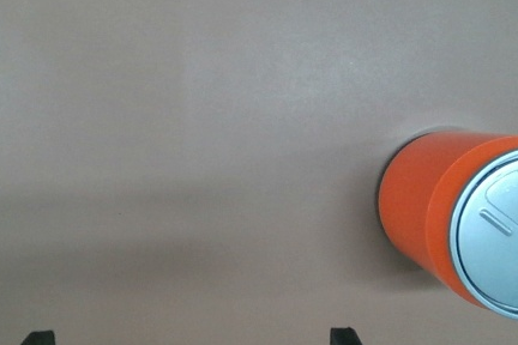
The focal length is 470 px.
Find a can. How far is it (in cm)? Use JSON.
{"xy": [500, 213], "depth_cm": 41.6}
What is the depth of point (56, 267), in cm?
65.7
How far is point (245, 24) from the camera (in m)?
0.611
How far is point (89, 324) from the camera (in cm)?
66.4
